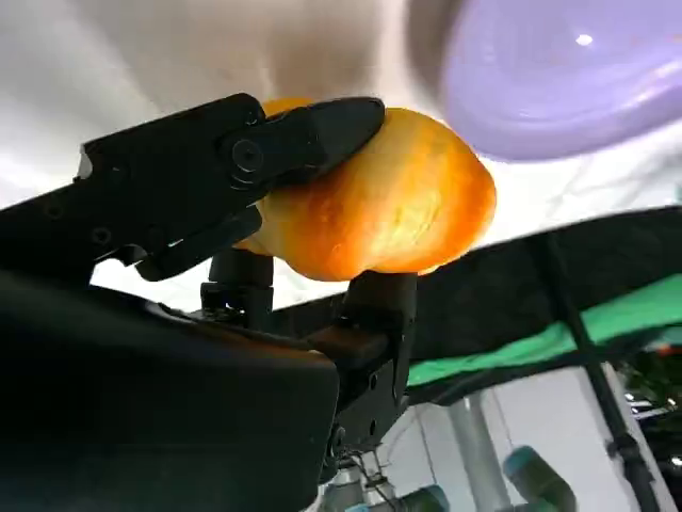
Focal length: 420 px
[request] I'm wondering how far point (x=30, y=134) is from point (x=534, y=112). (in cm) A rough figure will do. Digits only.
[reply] 25
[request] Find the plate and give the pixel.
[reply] (x=554, y=75)
